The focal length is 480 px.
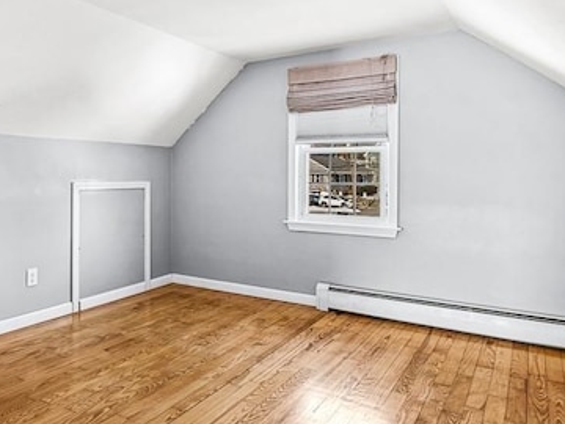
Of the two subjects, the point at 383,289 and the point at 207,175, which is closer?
the point at 383,289

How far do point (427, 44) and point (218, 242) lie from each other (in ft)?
8.46

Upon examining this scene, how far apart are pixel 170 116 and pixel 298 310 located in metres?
2.12

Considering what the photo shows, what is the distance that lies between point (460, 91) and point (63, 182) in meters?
3.20

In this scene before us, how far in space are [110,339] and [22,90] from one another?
182 cm

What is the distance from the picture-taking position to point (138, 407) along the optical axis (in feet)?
7.97

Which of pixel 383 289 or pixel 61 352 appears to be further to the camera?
pixel 383 289

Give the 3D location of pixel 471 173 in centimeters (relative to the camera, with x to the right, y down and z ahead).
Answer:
(138, -30, 369)

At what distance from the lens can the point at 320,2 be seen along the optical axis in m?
2.90

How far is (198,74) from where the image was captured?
413 cm

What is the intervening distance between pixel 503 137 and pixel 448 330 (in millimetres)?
1464

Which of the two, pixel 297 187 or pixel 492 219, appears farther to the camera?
pixel 297 187

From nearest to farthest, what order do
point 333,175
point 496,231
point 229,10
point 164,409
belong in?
point 164,409, point 229,10, point 496,231, point 333,175

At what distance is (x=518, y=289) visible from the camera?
3606 millimetres

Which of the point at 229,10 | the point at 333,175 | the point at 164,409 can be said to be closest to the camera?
the point at 164,409

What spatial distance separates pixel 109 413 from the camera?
92.5 inches

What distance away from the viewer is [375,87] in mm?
3917

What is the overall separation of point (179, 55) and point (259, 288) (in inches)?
87.9

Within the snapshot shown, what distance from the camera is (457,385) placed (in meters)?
2.85

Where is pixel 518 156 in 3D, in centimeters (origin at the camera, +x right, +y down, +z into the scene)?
(164, -40, 354)

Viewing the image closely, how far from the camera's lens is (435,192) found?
12.5 feet

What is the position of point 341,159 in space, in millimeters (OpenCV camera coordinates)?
(497, -468, 4233)

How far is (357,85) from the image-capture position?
4.00 m
